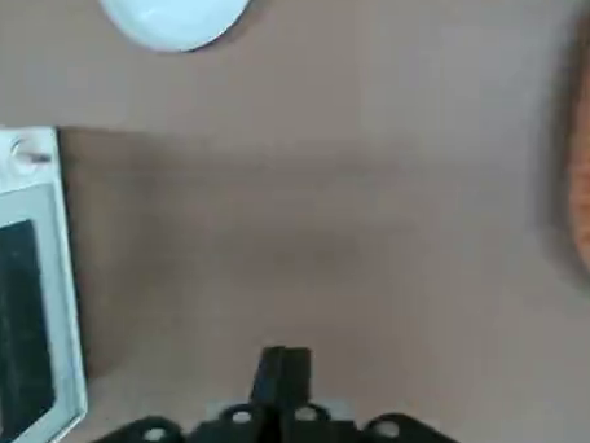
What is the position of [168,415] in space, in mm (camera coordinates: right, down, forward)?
(-153, 235, 630)

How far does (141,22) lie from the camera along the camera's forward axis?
1.677 ft

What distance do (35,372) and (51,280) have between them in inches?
3.75

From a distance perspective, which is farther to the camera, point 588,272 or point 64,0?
point 64,0

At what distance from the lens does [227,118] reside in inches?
20.49

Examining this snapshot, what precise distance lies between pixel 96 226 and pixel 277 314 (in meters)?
0.237

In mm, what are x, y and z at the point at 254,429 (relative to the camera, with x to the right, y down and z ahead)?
(-8, 44, 108)

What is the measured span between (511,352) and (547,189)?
167mm

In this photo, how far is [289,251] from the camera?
54.0cm

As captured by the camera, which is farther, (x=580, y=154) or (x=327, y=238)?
(x=327, y=238)

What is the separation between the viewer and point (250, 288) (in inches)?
22.20

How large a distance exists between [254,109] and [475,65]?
0.219m

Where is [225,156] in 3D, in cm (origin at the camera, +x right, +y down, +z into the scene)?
(-7.3, -7.0, 53.3)

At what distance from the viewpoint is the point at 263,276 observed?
557 mm

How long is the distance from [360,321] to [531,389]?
0.596ft

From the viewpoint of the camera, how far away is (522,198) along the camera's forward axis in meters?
0.461

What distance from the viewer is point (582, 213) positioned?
43.2cm

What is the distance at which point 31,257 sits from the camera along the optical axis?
1.750 ft

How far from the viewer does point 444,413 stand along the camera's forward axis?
20.85 inches

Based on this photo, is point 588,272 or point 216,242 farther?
point 216,242

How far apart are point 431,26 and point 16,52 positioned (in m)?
0.457
